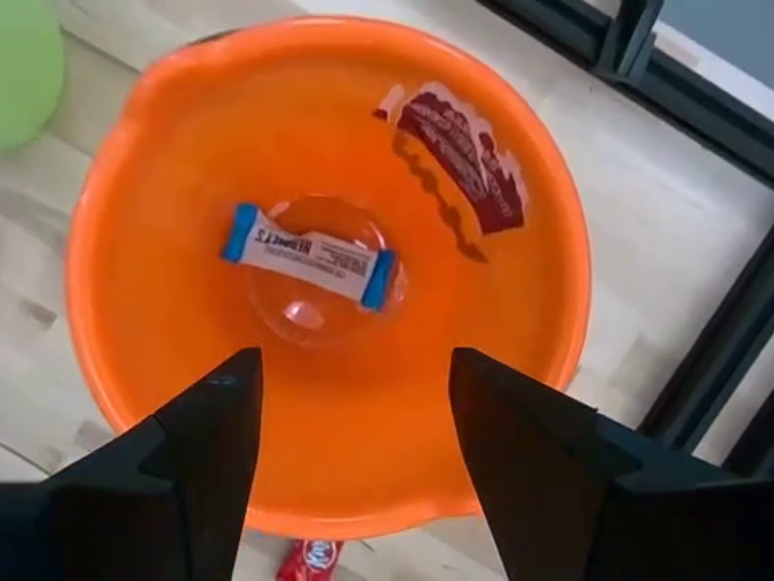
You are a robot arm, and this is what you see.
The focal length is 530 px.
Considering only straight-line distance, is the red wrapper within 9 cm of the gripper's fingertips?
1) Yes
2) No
2)
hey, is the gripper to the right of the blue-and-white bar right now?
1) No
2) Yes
2)
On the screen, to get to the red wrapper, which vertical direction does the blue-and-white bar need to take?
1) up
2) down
1)
